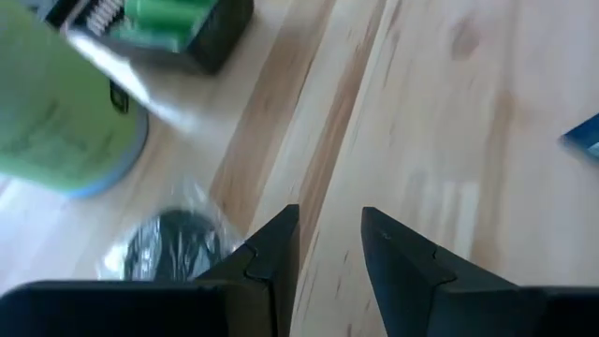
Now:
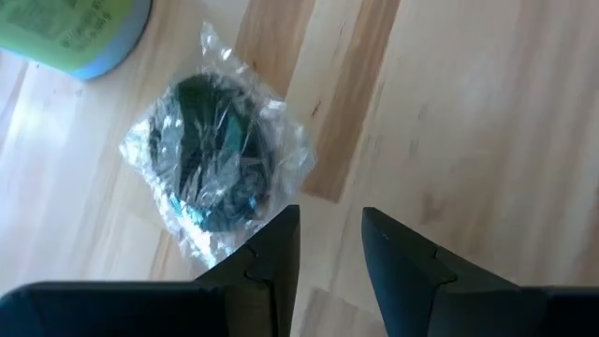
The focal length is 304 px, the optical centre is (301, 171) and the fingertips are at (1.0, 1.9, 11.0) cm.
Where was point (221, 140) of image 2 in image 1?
[191, 270]
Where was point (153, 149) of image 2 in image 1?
[128, 270]
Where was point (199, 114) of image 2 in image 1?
[175, 245]
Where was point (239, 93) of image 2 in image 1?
[209, 231]
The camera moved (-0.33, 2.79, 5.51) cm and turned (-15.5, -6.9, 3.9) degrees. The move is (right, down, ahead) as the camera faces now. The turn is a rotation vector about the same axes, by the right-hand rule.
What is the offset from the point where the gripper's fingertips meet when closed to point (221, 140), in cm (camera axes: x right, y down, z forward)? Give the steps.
Same point in image 1: (191, 270)
Lens distortion: small
Corrected for the turn = (191, 270) rotated by (15.5, 6.9, -3.9) degrees = (239, 188)
Shift in y = 188 - 140 = 48 px
Pixels from centre = 188 - 171 = 17 px
Depth = (focal length * move down - pixels from centre * move ahead) / shift = (304 * 2.79 - 17 * 5.51) / 48 = (848.16 - 93.67) / 48 = 754.49 / 48 = 15.7 cm
Right of the camera = (x - centre x) * depth / focal length = (221 - 301) * 15.7 / 304 = -4.1 cm
Down from the camera = (y - centre y) * depth / focal length = (140 - 171) * 15.7 / 304 = -1.6 cm
From the fingertips = (right, down, depth) - fingertips = (-4.1, -1.6, 15.7) - (1.0, 1.9, 11.0) = (-5.1, -3.5, 4.7) cm
Between the fingers? no
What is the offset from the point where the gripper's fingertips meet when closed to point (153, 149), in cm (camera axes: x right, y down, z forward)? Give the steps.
Same point in image 1: (128, 270)
Lens distortion: small
Corrected for the turn = (128, 270) rotated by (15.5, 6.9, -3.9) degrees = (185, 191)
Shift in y = 191 - 149 = 42 px
Pixels from centre = 191 - 171 = 20 px
Depth = (focal length * move down - pixels from centre * move ahead) / shift = (304 * 2.79 - 20 * 5.51) / 42 = (848.16 - 110.2) / 42 = 737.96 / 42 = 17.6 cm
Right of the camera = (x - centre x) * depth / focal length = (153 - 301) * 17.6 / 304 = -8.6 cm
Down from the camera = (y - centre y) * depth / focal length = (149 - 171) * 17.6 / 304 = -1.3 cm
From the fingertips = (right, down, depth) - fingertips = (-8.6, -1.3, 17.6) - (1.0, 1.9, 11.0) = (-9.6, -3.2, 6.6) cm
Between the fingers? no
